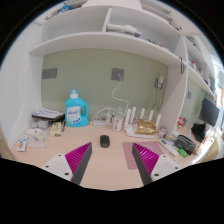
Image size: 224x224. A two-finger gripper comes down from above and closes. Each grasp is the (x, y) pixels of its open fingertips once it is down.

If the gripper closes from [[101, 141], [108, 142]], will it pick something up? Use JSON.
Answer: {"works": false, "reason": "too_narrow"}

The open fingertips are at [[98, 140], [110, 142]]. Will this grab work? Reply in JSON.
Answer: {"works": true}

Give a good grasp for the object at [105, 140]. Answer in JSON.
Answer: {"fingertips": [[98, 141], [111, 142]]}

